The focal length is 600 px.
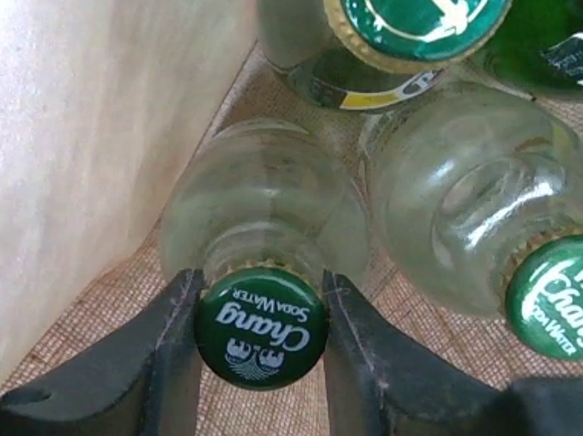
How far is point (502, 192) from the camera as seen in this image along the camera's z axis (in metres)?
0.140

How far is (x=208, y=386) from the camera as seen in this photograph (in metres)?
0.206

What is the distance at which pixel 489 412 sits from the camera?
0.042 metres

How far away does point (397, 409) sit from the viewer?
0.215 feet

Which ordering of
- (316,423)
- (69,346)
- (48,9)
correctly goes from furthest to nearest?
1. (316,423)
2. (69,346)
3. (48,9)

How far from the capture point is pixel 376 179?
187 mm

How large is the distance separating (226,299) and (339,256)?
0.052m

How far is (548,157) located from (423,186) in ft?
0.102

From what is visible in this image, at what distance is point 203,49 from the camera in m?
0.197

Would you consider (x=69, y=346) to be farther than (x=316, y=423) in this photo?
No

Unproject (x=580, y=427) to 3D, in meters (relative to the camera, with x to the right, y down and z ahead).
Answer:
(0.016, 0.012, 0.034)

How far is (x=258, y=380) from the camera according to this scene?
122 millimetres

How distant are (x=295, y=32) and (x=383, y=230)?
6.2 cm

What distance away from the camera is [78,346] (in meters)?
0.186

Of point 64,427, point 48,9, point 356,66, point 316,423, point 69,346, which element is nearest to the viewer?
point 64,427

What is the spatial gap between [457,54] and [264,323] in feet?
0.206

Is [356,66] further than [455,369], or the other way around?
[356,66]

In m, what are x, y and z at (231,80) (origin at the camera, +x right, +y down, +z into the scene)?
(-0.025, -0.057, 0.245)

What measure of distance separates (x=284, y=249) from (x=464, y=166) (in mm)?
52

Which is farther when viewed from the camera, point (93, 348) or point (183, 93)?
point (183, 93)

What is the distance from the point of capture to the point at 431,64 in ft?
0.286

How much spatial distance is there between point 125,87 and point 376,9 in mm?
88

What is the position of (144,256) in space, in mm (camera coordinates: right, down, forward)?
(-61, 16, 246)
